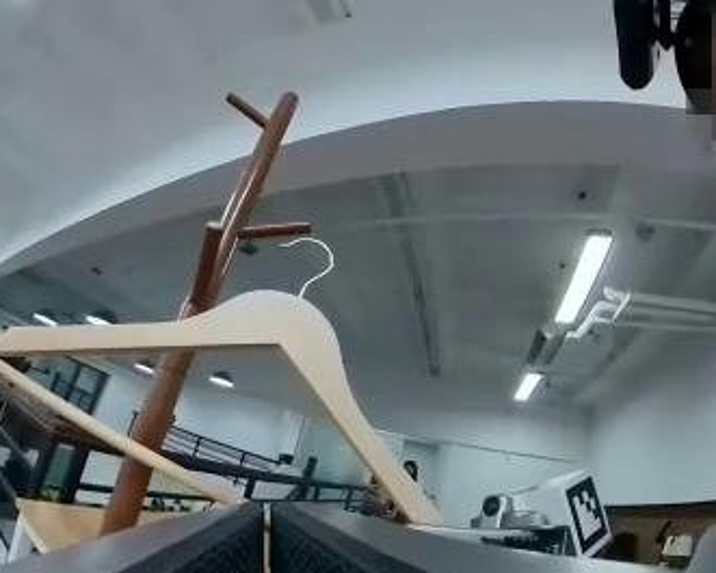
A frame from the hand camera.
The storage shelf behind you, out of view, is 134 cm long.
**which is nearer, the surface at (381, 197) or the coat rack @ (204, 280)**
the coat rack @ (204, 280)

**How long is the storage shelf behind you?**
134 cm

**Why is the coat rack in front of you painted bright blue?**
The coat rack isn't blue; it is a reddish-brown wood colour.

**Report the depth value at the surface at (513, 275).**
11.0 ft

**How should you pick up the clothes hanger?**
Grip it firmly by its wooden body near the base of the hook so that the hook stays free for hanging.

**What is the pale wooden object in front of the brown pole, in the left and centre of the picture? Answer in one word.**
Hanger

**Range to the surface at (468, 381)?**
19.1 ft

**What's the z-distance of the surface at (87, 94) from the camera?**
7.0 ft

